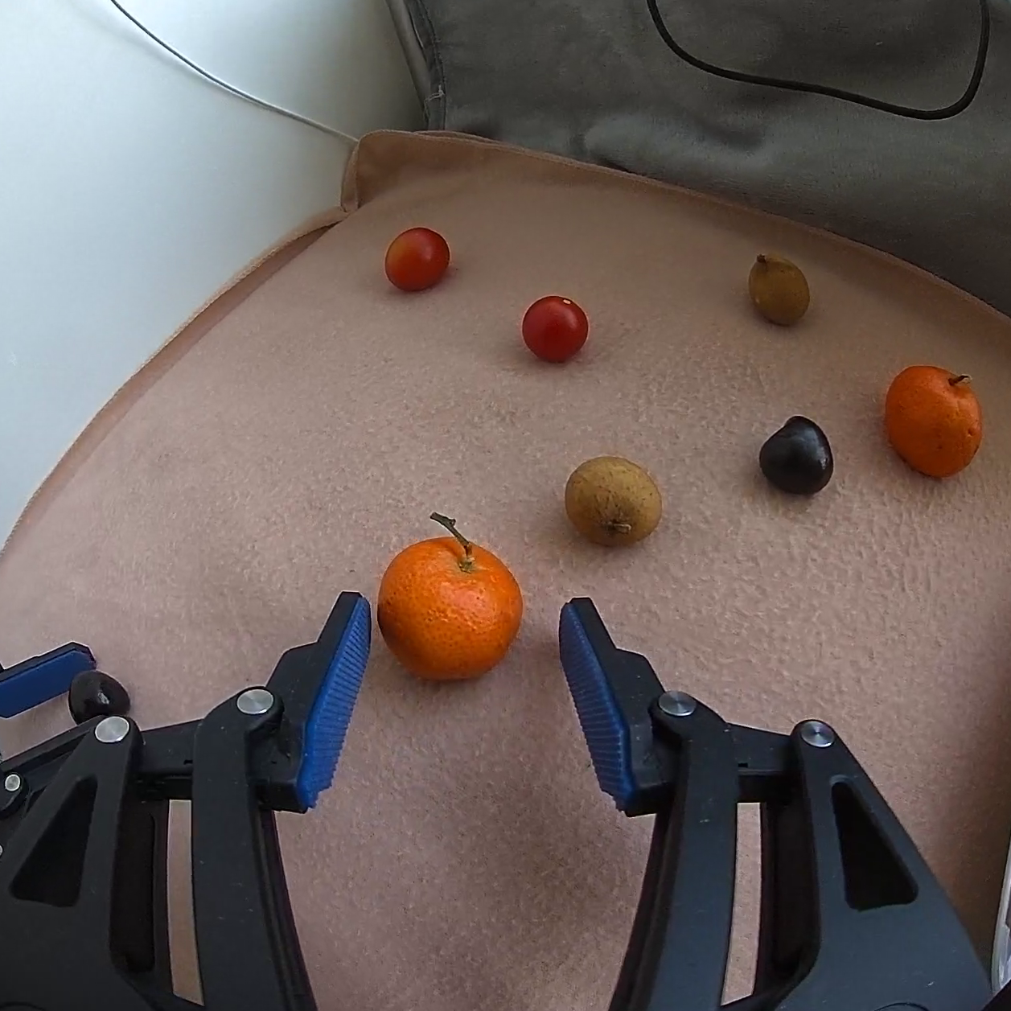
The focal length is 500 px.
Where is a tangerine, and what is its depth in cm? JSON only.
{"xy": [449, 604], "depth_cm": 11.2}
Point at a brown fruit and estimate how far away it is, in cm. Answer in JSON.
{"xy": [610, 495], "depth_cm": 12.7}
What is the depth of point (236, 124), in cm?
21.8
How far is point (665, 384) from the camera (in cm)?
16.5
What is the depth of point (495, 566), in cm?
12.1
